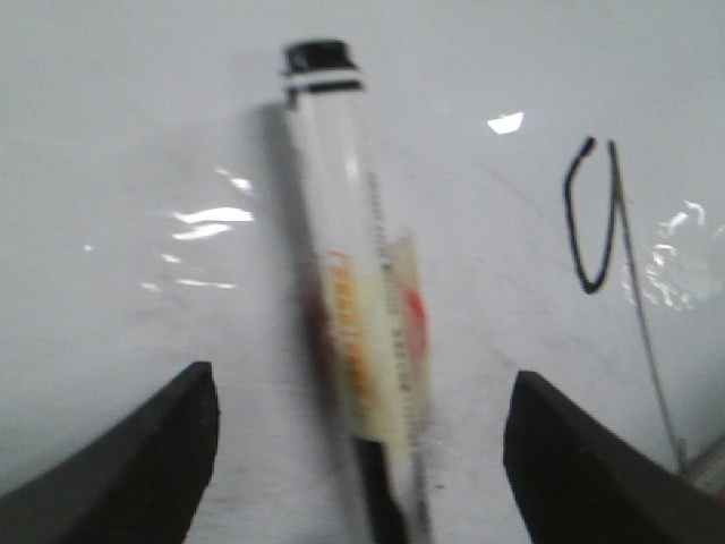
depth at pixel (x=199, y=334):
144 millimetres
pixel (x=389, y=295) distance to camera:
149 millimetres
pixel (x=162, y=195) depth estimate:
141 millimetres
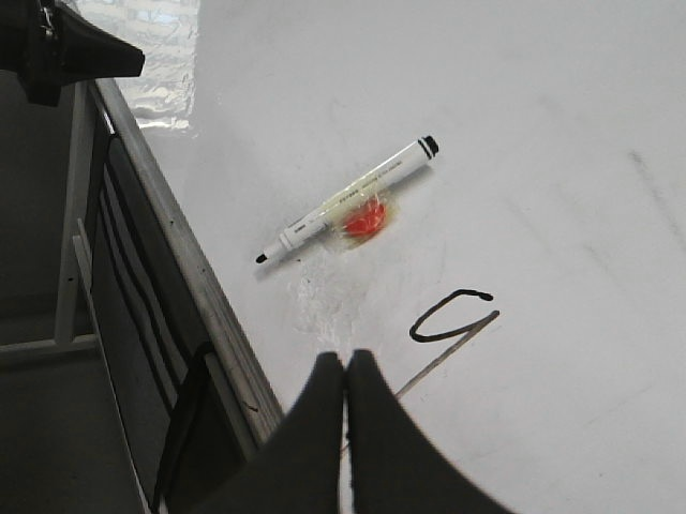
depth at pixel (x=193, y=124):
474 millimetres
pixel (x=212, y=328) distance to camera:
342 millimetres
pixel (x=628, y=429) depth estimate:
234 millimetres
